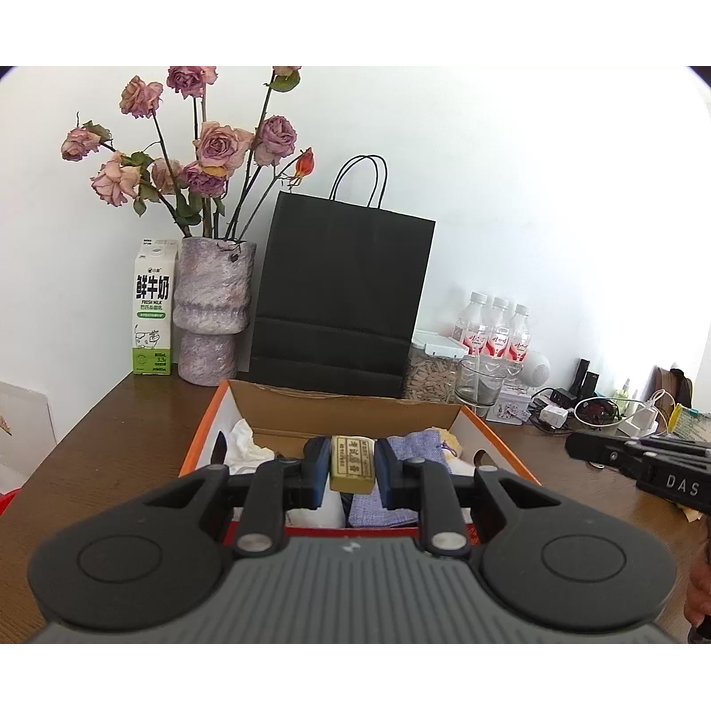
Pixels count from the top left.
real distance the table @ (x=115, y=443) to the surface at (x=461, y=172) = 74.8 centimetres
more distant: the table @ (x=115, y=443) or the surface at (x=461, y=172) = The surface at (x=461, y=172)
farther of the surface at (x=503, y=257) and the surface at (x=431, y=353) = The surface at (x=503, y=257)
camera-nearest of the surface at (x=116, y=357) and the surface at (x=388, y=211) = The surface at (x=388, y=211)
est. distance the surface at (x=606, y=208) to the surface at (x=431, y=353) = 69.9 centimetres
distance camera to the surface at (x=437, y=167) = 56.1 centimetres
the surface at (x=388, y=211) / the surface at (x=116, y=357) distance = 61.4 centimetres
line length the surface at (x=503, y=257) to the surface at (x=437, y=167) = 23.8 centimetres
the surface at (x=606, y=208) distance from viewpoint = 63.3 centimetres
